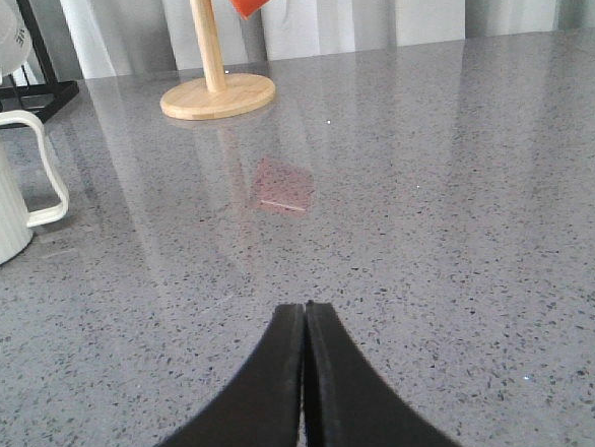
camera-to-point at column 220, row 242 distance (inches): 12.8
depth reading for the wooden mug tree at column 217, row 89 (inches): 22.9
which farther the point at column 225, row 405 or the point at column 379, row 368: point at column 379, row 368
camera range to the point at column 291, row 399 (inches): 3.0
